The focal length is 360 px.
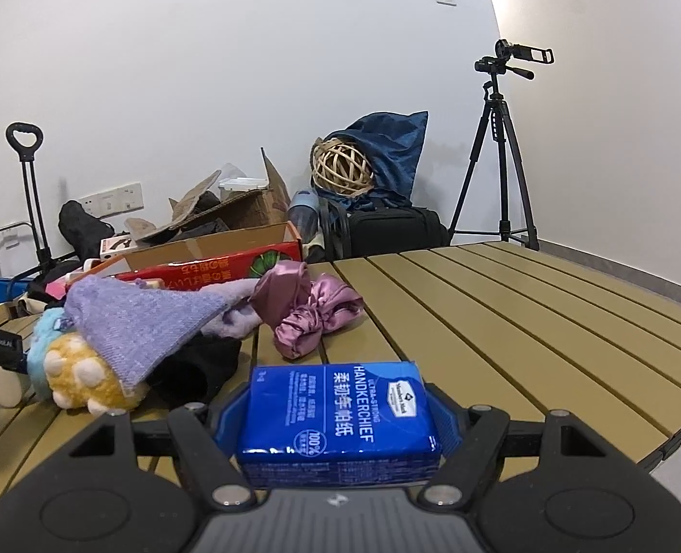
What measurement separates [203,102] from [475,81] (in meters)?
1.002

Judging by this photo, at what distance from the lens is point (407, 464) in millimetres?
101

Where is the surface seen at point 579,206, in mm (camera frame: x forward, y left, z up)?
(2087, -1673, 523)

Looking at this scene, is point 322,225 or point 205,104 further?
point 205,104

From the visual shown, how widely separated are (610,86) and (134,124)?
253.6 cm

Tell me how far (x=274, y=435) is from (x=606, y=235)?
100.58 inches

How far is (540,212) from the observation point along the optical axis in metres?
2.493

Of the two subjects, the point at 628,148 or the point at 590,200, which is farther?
the point at 590,200

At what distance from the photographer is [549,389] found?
20.3 centimetres

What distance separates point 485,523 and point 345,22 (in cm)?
139.0

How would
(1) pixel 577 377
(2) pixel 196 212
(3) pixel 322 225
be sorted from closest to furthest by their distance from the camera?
(1) pixel 577 377
(3) pixel 322 225
(2) pixel 196 212

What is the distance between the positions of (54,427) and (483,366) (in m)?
0.342

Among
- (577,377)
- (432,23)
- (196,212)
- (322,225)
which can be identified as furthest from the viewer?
(432,23)

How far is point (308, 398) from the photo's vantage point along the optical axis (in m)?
0.119

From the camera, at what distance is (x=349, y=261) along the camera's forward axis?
0.620m

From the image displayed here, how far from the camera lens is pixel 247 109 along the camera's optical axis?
107.5cm

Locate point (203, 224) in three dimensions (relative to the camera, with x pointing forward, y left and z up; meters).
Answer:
(0.739, 0.298, 0.116)

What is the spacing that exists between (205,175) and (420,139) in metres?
0.692

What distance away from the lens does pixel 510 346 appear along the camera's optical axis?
0.269 m

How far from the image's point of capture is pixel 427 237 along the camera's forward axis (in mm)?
861

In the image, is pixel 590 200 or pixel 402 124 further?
pixel 590 200

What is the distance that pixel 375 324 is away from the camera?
348mm

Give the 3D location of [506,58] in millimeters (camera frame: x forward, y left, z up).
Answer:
(867, -503, 680)
